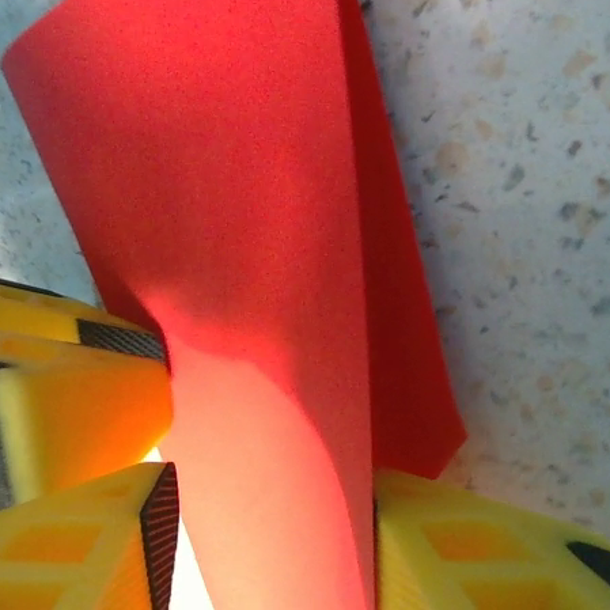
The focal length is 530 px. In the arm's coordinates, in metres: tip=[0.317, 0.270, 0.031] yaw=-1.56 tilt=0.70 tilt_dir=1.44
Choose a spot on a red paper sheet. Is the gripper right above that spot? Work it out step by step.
Red paper sheet: pixel (200, 101)
Going straight down, the gripper lands at: (305, 445)
Offset right in the image ≈ -0.026 m
Offset up in the image ≈ 0.063 m
Image right, in the arm's axes = (cos(yaw), sin(yaw)) = (cos(-1.56), sin(-1.56)) = (0.011, -1.000)
Image up, in the arm's axes = (-sin(yaw), cos(yaw)) = (1.000, 0.011)
Move = offset right × image right + offset up × image up = -0.026 × (0.011, -1.000) + 0.063 × (1.000, 0.011) = (0.063, 0.027) m
Goal = tip + move = (0.317, 0.270) + (0.063, 0.027) = (0.380, 0.297) m
Distance to move = √(0.063² + 0.027²) = 0.069 m
Lined up (within 0.02 m)? 0.069 ≥ 0.02, so no
